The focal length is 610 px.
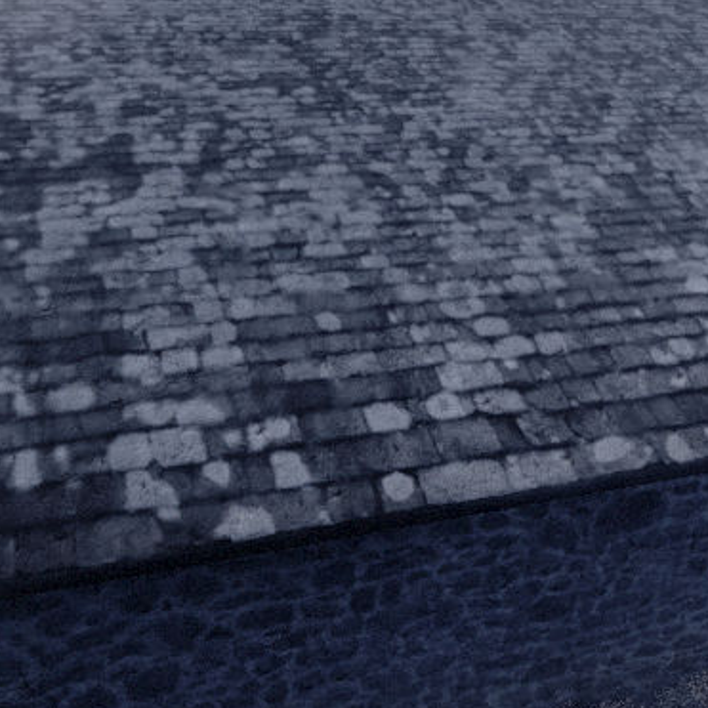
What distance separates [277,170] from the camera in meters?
6.38

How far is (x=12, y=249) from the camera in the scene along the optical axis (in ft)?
16.5

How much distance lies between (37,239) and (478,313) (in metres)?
3.93

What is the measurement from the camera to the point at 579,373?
222 inches

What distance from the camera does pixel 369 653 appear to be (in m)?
4.74

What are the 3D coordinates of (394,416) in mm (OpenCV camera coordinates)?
(295, 524, 4891)

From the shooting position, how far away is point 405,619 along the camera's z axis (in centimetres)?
481

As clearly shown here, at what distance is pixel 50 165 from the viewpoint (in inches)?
228

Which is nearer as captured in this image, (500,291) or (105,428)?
(105,428)

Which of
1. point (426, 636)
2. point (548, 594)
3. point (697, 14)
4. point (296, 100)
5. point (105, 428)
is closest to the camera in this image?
point (105, 428)

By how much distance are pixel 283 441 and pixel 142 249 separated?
2215 millimetres

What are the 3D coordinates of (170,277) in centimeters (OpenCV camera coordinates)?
(-159, -63, 521)

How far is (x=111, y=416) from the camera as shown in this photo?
4.29 meters

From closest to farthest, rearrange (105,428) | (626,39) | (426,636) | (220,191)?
1. (105,428)
2. (426,636)
3. (220,191)
4. (626,39)

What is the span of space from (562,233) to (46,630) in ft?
19.5

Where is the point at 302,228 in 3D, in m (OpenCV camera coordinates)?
(-0.52, -1.14, 5.93)

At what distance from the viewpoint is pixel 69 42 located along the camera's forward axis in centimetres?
716

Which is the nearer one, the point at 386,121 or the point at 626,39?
the point at 386,121

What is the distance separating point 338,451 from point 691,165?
591 centimetres

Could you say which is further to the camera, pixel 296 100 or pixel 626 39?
pixel 626 39

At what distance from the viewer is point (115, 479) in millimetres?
4006

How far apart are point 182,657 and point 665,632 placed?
4.58 metres

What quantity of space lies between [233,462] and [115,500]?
0.87 meters
